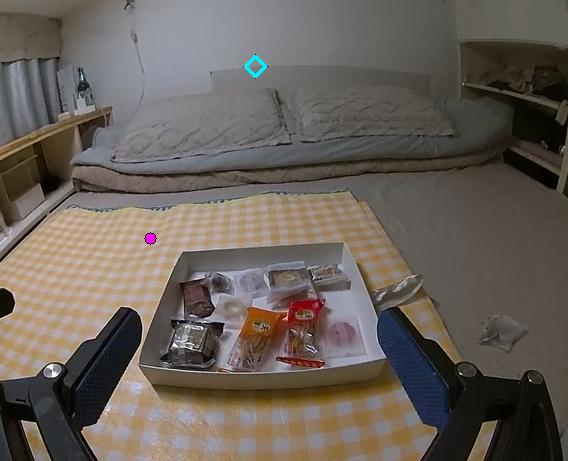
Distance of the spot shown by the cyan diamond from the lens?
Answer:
~1172 mm
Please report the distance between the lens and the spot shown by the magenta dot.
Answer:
~640 mm
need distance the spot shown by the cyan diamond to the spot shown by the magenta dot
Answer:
~965 mm
